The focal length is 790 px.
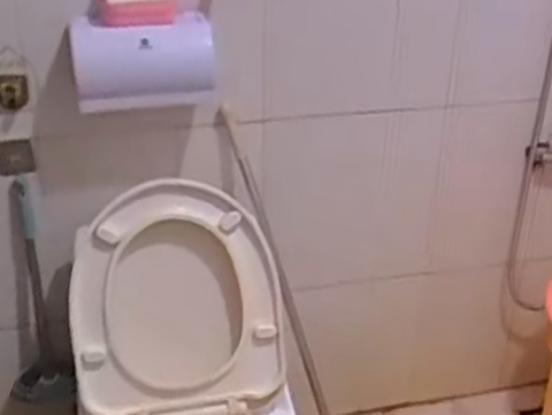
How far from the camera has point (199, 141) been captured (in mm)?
1345

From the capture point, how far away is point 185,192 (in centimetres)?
115.4

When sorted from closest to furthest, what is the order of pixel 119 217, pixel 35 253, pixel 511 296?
pixel 119 217 < pixel 35 253 < pixel 511 296

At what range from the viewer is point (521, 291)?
5.368ft

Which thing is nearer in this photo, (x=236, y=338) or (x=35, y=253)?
(x=236, y=338)

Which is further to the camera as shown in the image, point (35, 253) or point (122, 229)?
point (35, 253)

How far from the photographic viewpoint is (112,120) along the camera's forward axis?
1255mm

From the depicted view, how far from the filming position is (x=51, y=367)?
1.500 metres

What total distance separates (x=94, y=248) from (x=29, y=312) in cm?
37.2

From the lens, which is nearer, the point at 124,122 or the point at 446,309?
the point at 124,122

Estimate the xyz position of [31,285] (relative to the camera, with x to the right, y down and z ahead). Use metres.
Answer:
(-0.445, 0.142, 1.440)

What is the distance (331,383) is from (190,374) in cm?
67.1

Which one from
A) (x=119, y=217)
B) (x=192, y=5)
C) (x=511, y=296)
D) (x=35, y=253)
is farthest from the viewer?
(x=511, y=296)

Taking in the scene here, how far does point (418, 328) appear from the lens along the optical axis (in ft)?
5.879

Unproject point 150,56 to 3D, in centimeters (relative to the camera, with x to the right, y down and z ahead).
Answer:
(-18.8, -22.5, 119.2)

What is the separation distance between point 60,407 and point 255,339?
0.473 metres

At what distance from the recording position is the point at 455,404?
1.740 m

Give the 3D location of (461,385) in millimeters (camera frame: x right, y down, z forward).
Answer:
(461, 442, 1943)

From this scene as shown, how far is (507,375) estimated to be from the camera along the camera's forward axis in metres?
1.814

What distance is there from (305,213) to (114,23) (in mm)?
610

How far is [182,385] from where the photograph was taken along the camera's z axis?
1.232 m

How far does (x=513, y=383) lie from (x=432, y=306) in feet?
0.904

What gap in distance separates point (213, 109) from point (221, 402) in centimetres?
46.9
